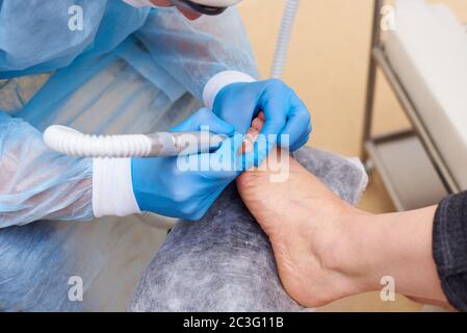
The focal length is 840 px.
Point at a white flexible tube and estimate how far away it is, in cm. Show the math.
Position in the image: (96, 144)
Edge pixels: (44, 138), (151, 148)
Span in the image = sqrt((151 - 44)^2 + (148 - 138)^2) = 107 px
True span: about 10.9 cm
Distance from the camera = focal length * true span / span in the image = 840 * 10.9 / 107 = 85.6 cm
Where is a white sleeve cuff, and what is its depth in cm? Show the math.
Position in the image: (112, 187)
Edge pixels: (108, 158), (117, 215)
Span in the image = sqrt((117 - 108)^2 + (215 - 158)^2) = 58 px
True span: about 7.2 cm
Distance from the camera = focal length * true span / span in the image = 840 * 7.2 / 58 = 104.3 cm
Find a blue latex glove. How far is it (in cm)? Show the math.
Position in the image: (189, 183)
Edge pixels: (139, 207), (243, 136)
Span in the image = sqrt((243 - 139)^2 + (207 - 136)^2) = 126 px
True span: about 15.4 cm
Distance from the camera = focal length * true span / span in the image = 840 * 15.4 / 126 = 102.7 cm
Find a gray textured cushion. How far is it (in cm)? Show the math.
Position in the image: (232, 252)
Edge pixels: (132, 310), (361, 167)
Span in the image = sqrt((361 - 132)^2 + (310 - 167)^2) = 270 px
True span: about 32.5 cm
Distance from the camera = focal length * true span / span in the image = 840 * 32.5 / 270 = 101.1 cm
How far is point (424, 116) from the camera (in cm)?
126.7
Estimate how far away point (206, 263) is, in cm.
100.1
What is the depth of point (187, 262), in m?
1.007
